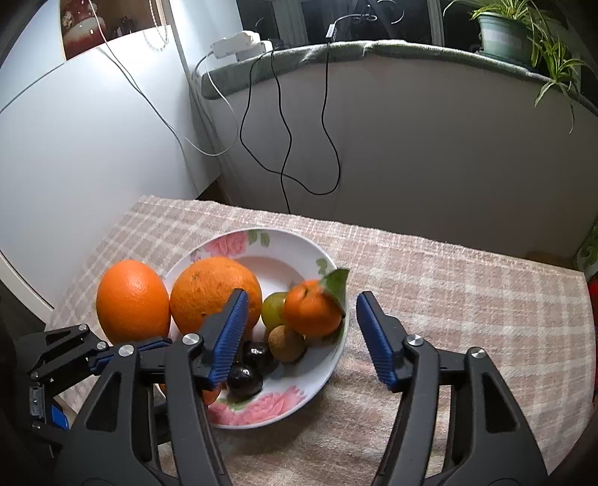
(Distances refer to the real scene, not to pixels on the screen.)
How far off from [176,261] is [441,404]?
1.032ft

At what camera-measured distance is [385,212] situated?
55.0 cm

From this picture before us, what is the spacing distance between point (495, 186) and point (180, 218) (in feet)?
2.037

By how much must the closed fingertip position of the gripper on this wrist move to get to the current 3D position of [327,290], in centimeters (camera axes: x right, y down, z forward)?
(1.4, -0.5, 0.2)

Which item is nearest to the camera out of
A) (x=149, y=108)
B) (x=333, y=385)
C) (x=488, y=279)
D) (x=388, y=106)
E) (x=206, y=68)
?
(x=333, y=385)

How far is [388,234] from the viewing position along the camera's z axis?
233mm

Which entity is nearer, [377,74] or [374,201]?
[377,74]

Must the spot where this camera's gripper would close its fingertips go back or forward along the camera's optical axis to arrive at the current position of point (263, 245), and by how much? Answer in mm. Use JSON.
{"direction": "forward", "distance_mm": 88}

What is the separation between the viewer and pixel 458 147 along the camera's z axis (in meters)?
0.353

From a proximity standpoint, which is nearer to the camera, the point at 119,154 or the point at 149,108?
the point at 119,154

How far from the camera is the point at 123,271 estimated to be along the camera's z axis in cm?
13.0

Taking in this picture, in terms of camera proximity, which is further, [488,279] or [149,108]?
[149,108]

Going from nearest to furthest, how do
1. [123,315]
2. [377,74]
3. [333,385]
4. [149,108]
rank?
[123,315] → [333,385] → [377,74] → [149,108]

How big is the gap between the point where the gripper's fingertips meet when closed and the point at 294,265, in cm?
7.1

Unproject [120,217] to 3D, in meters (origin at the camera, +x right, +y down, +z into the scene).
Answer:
(-0.411, -0.044, 0.408)

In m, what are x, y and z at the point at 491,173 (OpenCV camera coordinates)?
(0.402, -0.133, 0.347)

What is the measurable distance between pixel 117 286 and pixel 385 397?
20.3 centimetres

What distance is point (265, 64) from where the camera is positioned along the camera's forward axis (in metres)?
0.383

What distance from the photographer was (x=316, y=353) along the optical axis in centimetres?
13.9

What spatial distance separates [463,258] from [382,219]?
388 millimetres

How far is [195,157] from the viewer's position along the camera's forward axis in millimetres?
582

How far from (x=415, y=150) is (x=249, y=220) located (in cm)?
35.7

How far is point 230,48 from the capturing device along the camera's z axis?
1.298 feet

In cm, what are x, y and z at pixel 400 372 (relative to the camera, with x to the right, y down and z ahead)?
(3.4, 4.7, 6.3)

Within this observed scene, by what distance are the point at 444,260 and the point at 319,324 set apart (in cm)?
14.8

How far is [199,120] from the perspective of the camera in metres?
0.555

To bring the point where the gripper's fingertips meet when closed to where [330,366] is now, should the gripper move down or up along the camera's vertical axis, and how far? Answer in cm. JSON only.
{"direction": "down", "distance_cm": 4.2}
